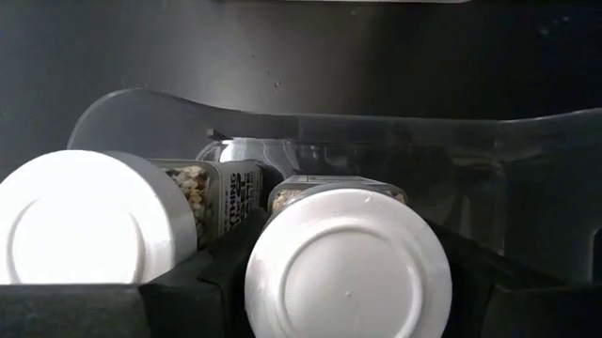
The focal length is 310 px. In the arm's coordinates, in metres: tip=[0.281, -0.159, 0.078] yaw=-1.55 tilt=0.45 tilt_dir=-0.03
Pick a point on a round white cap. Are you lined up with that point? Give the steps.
Round white cap: at (348, 280)
Going straight down, the gripper lands at: (332, 225)
Error right in the picture: about -0.001 m
Error up in the picture: about -0.008 m
Picture right, in the arm's axes = (cos(yaw), sin(yaw)) = (cos(-1.55), sin(-1.55)) = (0.021, -1.000)
Picture up, in the arm's axes = (-sin(yaw), cos(yaw)) = (1.000, 0.021)
Move = error right * picture right + error up * picture up = -0.001 * (0.021, -1.000) + (-0.008) * (1.000, 0.021) = (-0.008, 0.001) m
New position = tip + move = (0.281, -0.159) + (-0.008, 0.001) = (0.273, -0.158) m
Length of the move = sqrt((-0.008)^2 + 0.001^2) = 0.008 m
Lined up (within 0.02 m)? 0.008 < 0.02, so yes
